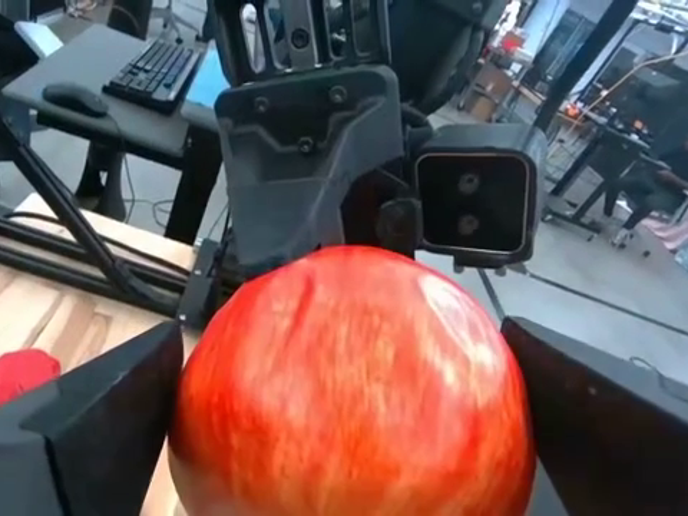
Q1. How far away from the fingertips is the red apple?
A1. 3.3 centimeters

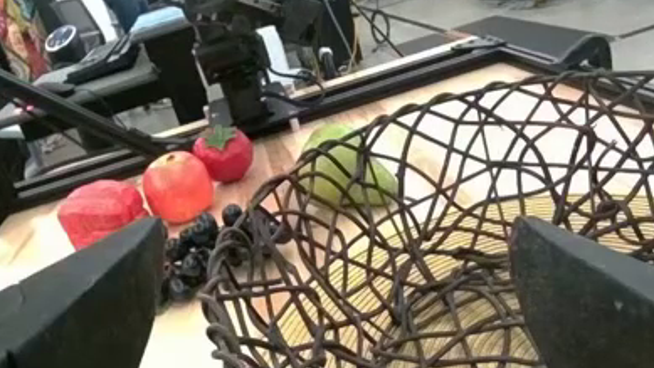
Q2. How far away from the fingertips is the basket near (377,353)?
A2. 22.2 centimeters

